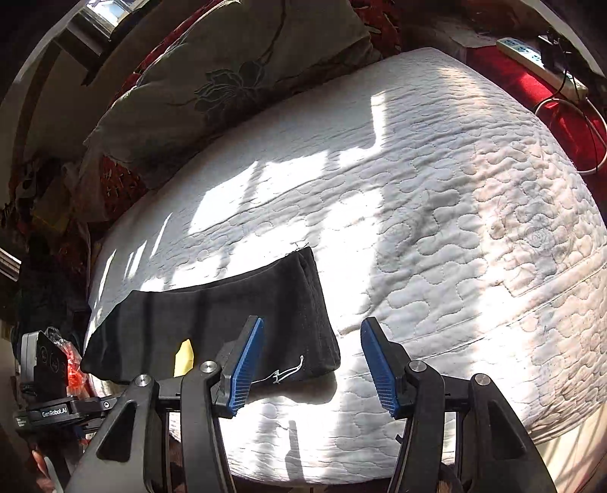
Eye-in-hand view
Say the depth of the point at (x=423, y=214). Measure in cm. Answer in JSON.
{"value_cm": 17.1}

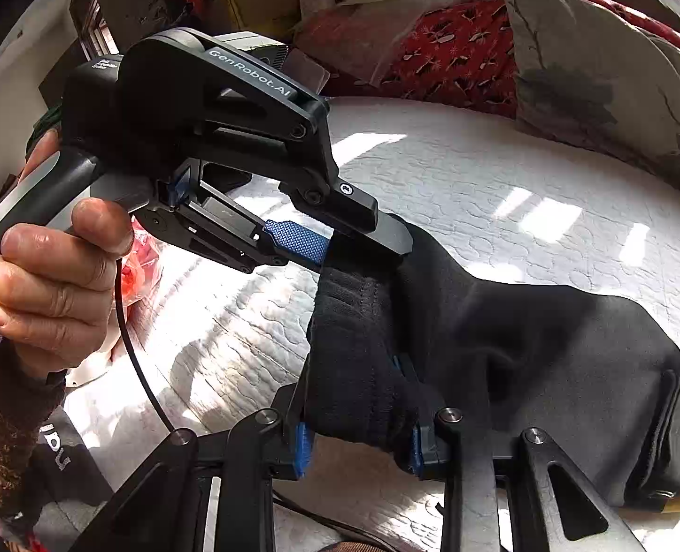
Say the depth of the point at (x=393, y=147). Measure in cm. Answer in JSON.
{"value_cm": 34.1}

